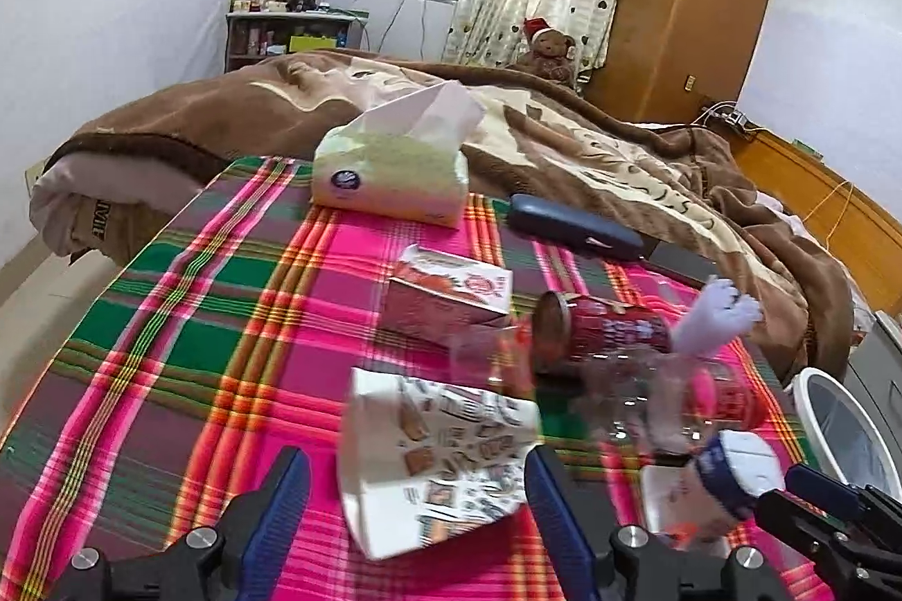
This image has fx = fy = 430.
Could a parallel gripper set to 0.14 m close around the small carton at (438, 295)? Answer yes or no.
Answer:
yes
